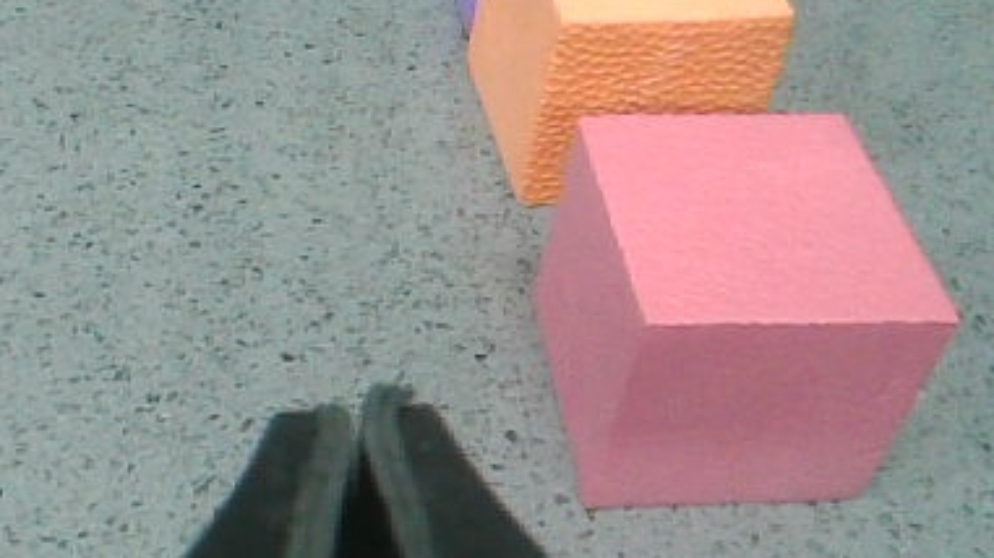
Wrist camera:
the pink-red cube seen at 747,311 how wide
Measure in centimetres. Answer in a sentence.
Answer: That'd be about 9.0 cm.
